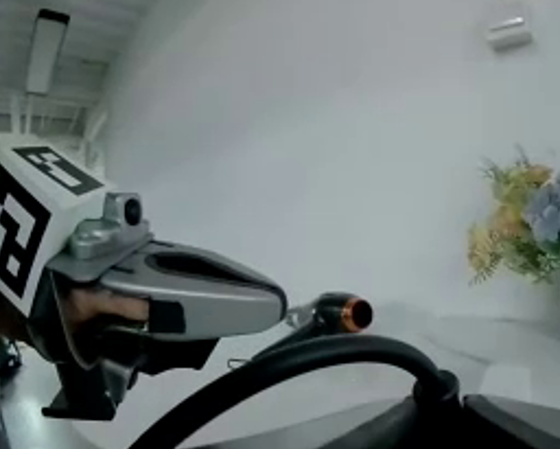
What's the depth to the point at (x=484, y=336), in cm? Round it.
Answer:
48 cm from the camera.
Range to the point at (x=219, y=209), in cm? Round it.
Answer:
132 cm from the camera.
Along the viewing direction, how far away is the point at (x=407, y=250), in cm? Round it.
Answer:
Around 69 cm.
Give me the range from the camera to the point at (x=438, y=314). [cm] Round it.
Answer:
Approximately 63 cm.
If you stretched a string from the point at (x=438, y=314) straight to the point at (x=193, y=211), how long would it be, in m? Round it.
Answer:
They're about 1.13 m apart.
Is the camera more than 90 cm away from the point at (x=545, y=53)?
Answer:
no
